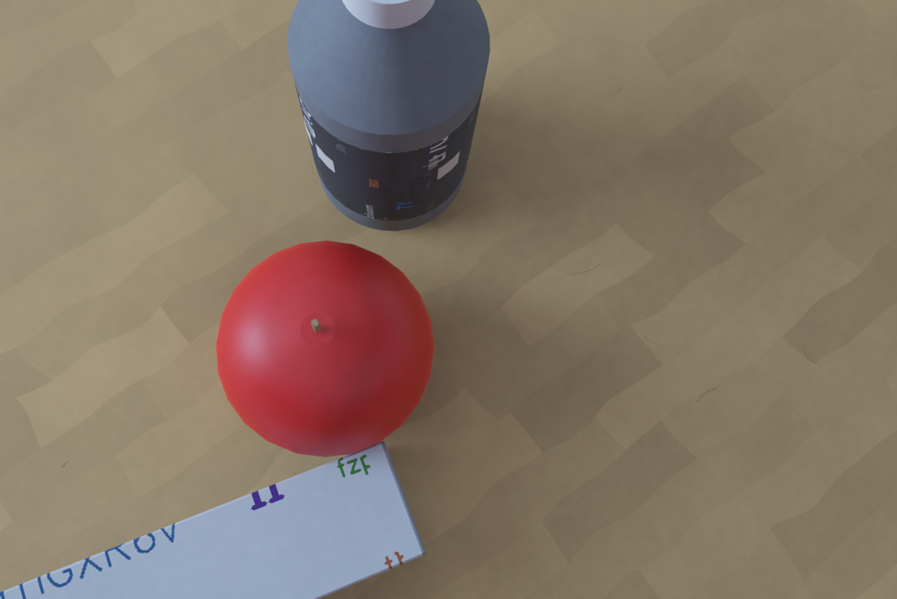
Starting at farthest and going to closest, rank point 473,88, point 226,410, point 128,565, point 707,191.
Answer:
point 707,191 > point 226,410 > point 128,565 > point 473,88

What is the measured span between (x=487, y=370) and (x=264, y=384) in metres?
0.111

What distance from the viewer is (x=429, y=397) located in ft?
1.178

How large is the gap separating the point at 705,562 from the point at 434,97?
0.225 m

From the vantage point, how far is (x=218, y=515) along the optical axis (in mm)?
307

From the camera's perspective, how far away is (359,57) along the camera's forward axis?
0.849ft

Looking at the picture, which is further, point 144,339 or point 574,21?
point 574,21

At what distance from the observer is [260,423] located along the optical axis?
298mm

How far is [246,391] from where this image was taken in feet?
0.958

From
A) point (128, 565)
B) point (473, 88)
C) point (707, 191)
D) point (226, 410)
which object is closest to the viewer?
point (473, 88)

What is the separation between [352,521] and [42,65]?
255mm

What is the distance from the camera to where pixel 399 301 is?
30.1 centimetres

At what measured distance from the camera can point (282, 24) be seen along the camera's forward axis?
0.396m

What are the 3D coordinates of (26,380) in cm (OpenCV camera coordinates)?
(-17.8, 3.4, 35.1)

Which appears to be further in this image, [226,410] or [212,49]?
[212,49]

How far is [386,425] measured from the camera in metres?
0.303

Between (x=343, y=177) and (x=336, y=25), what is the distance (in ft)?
0.253

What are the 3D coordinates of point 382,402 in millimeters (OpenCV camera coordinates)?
(-23, 36, 294)

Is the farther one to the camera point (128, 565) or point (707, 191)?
point (707, 191)

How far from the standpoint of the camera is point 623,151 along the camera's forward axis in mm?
391

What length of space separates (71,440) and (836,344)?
337 mm

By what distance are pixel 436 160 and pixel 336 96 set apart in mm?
52

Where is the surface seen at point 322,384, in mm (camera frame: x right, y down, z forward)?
(-43, 29, 284)
